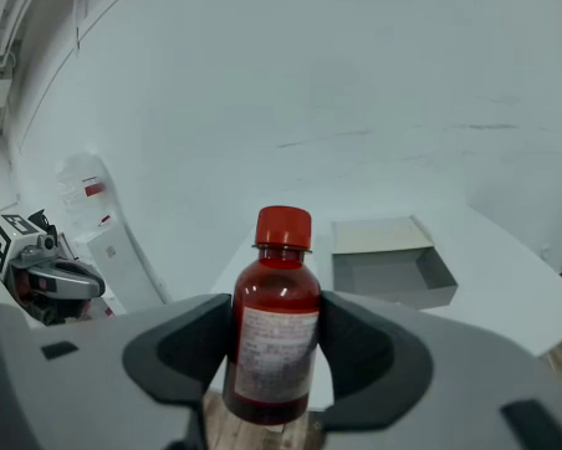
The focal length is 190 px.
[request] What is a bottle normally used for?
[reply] Holding liquids
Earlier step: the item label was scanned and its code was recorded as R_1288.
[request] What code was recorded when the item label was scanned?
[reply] R_1288
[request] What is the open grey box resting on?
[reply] The white table
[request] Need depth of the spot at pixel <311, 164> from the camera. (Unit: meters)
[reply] 0.589 m
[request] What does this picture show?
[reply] A gripper holds a reddish-brown bottle with a red cap in front of a white table with an open grey box on it.
